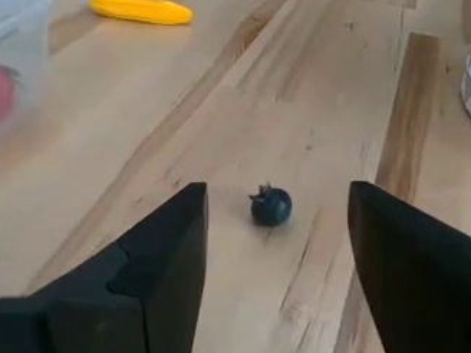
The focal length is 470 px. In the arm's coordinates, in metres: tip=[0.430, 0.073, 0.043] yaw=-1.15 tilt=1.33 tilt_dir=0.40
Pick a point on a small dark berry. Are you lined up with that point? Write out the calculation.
Small dark berry: at (270, 207)
Going straight down, the gripper lands at: (264, 328)
Error right in the picture ~ 0.003 m
Error up in the picture ~ 0.040 m
Picture right, in the arm's axes = (cos(yaw), sin(yaw)) = (cos(-1.15), sin(-1.15)) = (0.408, -0.913)
Picture up, in the arm's axes = (-sin(yaw), cos(yaw)) = (0.913, 0.408)
Move = error right * picture right + error up * picture up = 0.003 * (0.408, -0.913) + 0.040 * (0.913, 0.408) = (0.038, 0.014) m
Goal = tip + move = (0.430, 0.073) + (0.038, 0.014) = (0.468, 0.087) m
Length of the move = sqrt(0.038**2 + 0.014**2) = 0.040 m
Lined up (within 0.02 m)? 0.040 >= 0.02, so no
